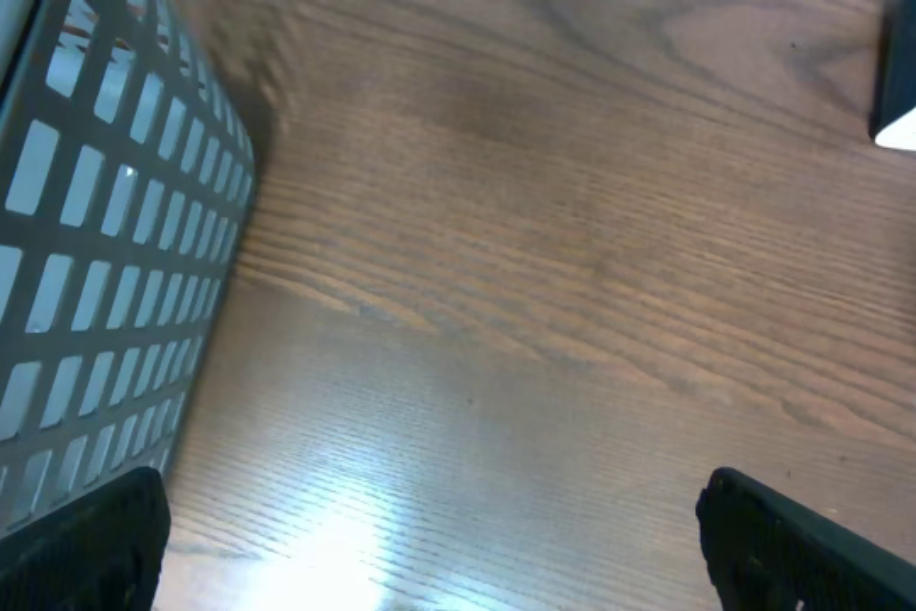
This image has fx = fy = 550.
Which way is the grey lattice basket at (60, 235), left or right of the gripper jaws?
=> It's left for the grey lattice basket.
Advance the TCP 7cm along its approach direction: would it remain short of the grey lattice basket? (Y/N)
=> Y
